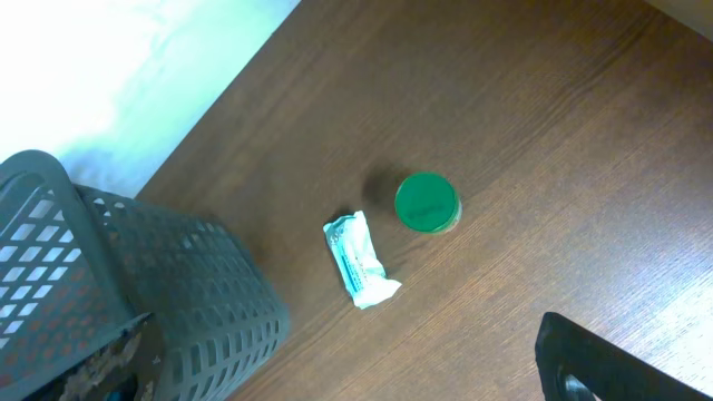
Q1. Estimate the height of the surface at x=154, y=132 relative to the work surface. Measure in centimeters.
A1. 5.6

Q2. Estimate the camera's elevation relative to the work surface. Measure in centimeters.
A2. 47.5

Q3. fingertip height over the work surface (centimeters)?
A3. 38.3

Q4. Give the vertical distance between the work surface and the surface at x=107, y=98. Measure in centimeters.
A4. 15.1

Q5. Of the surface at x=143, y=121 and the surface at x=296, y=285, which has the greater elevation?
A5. surface at x=143, y=121

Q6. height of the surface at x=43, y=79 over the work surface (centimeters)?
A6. 22.5

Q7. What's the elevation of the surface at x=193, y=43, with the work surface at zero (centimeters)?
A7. 10.2

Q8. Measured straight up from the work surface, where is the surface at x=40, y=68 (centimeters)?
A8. 23.4

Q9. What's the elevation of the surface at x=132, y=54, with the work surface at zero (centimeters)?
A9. 16.1

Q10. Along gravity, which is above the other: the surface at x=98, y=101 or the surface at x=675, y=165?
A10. surface at x=98, y=101

